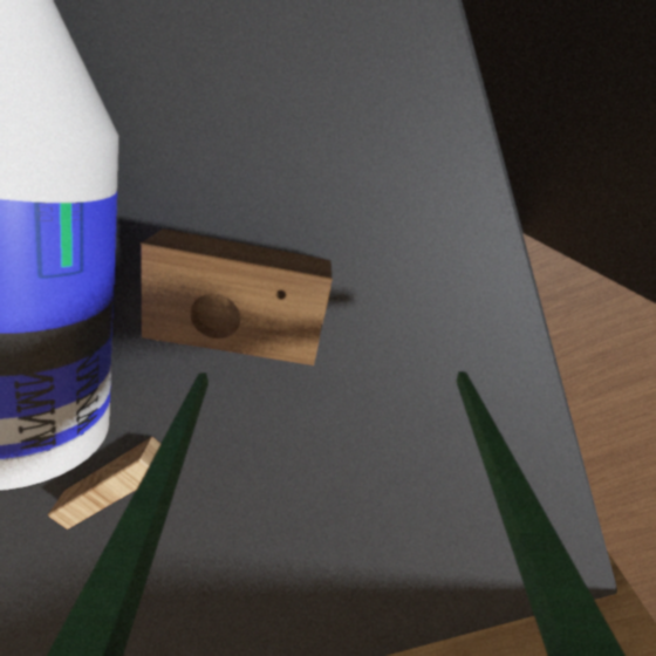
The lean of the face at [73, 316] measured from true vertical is 27°.
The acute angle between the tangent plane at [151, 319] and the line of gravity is 90°.
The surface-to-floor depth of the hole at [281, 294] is 0.5 cm.
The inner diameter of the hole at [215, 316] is 2.1 cm.
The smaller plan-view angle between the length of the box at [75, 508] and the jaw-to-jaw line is 34°.
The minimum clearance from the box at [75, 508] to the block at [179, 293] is 7.8 cm.
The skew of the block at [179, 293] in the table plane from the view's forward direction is 77°.
